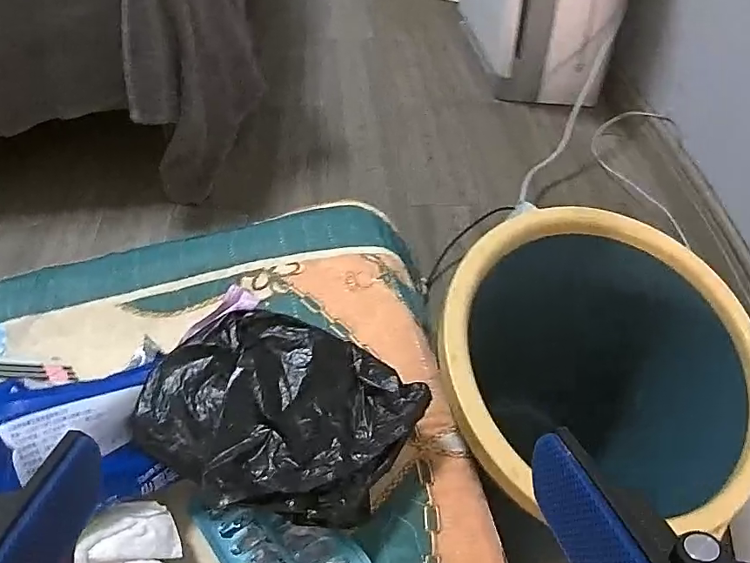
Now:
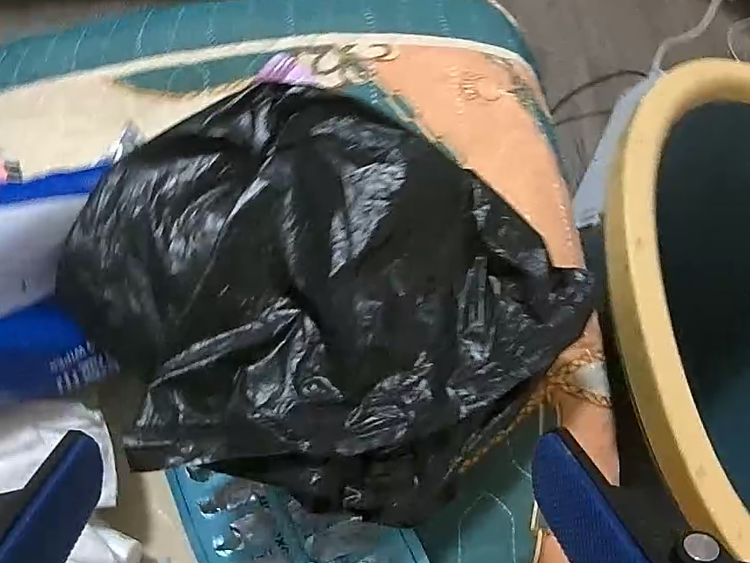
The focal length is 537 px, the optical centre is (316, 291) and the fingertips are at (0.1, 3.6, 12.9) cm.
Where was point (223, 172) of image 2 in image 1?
[217, 365]
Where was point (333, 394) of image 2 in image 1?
[294, 465]
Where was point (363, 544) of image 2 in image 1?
[327, 552]
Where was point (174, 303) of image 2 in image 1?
[204, 436]
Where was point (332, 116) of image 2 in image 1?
[270, 326]
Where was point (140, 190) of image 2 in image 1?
[173, 379]
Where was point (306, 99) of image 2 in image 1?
[255, 319]
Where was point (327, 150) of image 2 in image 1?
[270, 345]
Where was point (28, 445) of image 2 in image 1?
[128, 526]
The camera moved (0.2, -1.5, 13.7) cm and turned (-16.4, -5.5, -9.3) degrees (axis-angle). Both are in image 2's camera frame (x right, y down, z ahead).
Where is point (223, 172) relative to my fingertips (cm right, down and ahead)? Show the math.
Match in image 1: (217, 365)
Lens distortion: small
Without the rotation = (217, 365) rotated by (16.4, 5.5, 9.3) degrees = (271, 198)
Shift in x = 271 - 223 = 48 px
Pixels from centre = 271 - 316 = -45 px
Depth = (focal length * move right - pixels from centre * move ahead) / shift = (537 * 0.2 - (-45) * 13.7) / 48 = (107.4 - (-616.5)) / 48 = 723.9 / 48 = 15.1 cm
Right of the camera = (x - centre x) * depth / focal length = (223 - 316) * 15.1 / 537 = -2.6 cm
Down from the camera = (y - centre y) * depth / focal length = (172 - 291) * 15.1 / 537 = -3.3 cm
Offset = (right, down, depth) - fingertips = (-2.6, -3.3, 15.1) - (0.1, 3.6, 12.9) = (-2.7, -6.9, 2.2) cm
Between the fingers? no
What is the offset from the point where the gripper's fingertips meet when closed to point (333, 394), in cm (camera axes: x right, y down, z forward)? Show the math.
Match in image 1: (294, 465)
Lens distortion: too large to triangulate
Estimated depth ~ 12.5 cm
Right of the camera = (x - centre x) * depth / focal length = (333 - 316) * 12.5 / 537 = 0.4 cm
Down from the camera = (y - centre y) * depth / focal length = (394 - 291) * 12.5 / 537 = 2.4 cm
Offset = (right, down, depth) - fingertips = (0.4, 2.4, 12.5) - (0.1, 3.6, 12.9) = (0.3, -1.2, -0.4) cm
Between the fingers? maybe
